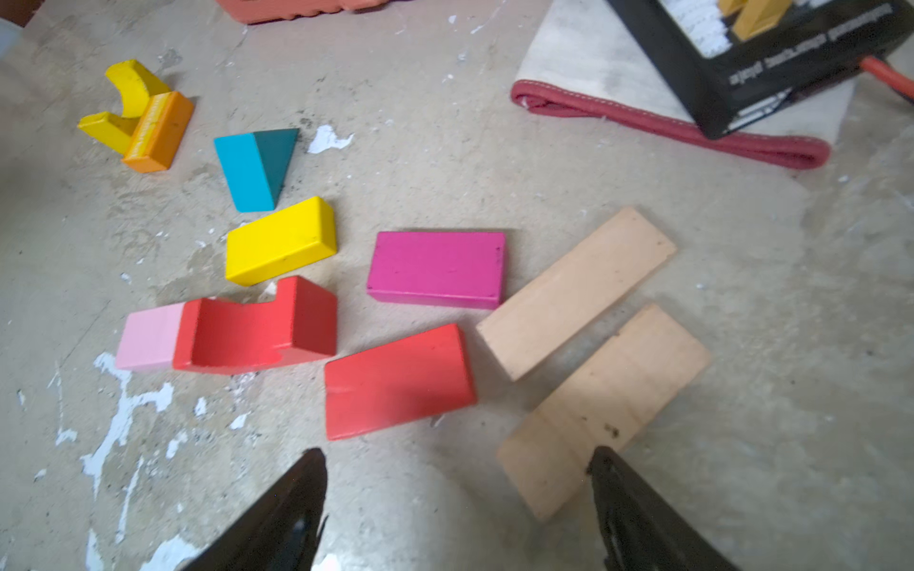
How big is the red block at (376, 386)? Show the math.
True size: about 6.1 cm
Edges: (326, 400), (468, 363)
Apparent size = sqrt((468 - 326)^2 + (400 - 363)^2) = 147 px
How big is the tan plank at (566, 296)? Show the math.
True size: about 7.5 cm
Edges: (494, 354), (654, 227)
Apparent size = sqrt((654 - 494)^2 + (354 - 227)^2) = 204 px
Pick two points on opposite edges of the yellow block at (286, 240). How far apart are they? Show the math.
True size: about 6.2 cm
Edges: (226, 264), (333, 222)
Apparent size = sqrt((333 - 226)^2 + (264 - 222)^2) = 115 px
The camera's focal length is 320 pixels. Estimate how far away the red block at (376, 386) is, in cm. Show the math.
Depth = focal length * true size / apparent size = 320 * 6.1 / 147 = 13.3 cm
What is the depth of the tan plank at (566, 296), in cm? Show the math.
Depth = focal length * true size / apparent size = 320 * 7.5 / 204 = 11.8 cm
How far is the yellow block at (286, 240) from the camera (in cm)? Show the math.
Depth = focal length * true size / apparent size = 320 * 6.2 / 115 = 17.3 cm
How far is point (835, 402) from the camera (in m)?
0.10
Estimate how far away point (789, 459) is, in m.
0.10
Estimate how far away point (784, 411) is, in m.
0.11
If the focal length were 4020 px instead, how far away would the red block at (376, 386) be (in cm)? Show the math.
Depth = focal length * true size / apparent size = 4020 * 6.1 / 147 = 166.8 cm
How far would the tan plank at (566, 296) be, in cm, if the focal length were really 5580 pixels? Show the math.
Depth = focal length * true size / apparent size = 5580 * 7.5 / 204 = 205.1 cm
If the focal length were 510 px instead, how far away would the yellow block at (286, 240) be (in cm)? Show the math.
Depth = focal length * true size / apparent size = 510 * 6.2 / 115 = 27.5 cm
